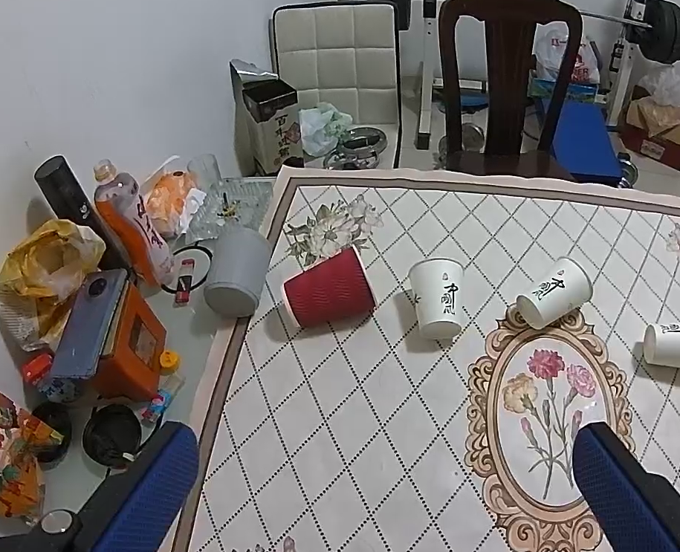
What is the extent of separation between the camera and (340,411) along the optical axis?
53.8 centimetres

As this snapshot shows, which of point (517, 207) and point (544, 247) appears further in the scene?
point (517, 207)

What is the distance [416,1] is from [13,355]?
83.18 inches

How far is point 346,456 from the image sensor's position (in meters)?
0.50

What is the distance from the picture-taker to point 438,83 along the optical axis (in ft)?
7.62

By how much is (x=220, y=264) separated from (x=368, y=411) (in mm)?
280

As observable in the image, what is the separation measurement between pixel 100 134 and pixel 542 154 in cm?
128.1

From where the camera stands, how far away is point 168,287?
0.70m

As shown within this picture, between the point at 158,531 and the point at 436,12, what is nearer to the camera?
the point at 158,531

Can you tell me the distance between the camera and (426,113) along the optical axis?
2.21 meters

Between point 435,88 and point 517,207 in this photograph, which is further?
point 435,88

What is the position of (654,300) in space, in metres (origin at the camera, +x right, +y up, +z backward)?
(0.475, -0.034, -0.575)

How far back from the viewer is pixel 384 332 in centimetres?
60.3

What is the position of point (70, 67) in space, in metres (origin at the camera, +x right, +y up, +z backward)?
(-0.431, 0.327, -0.573)

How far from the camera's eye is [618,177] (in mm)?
1536

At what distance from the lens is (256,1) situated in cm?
119.1

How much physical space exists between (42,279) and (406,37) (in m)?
2.18

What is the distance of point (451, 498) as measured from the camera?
450mm

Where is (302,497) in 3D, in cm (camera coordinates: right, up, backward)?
(-4.6, -24.9, -47.3)

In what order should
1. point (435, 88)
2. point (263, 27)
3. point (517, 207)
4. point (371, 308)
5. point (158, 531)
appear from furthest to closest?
point (435, 88)
point (263, 27)
point (517, 207)
point (371, 308)
point (158, 531)

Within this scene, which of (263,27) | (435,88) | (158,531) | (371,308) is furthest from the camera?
(435,88)

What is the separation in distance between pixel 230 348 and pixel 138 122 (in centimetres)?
48.8

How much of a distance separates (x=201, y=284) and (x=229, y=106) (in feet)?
2.20
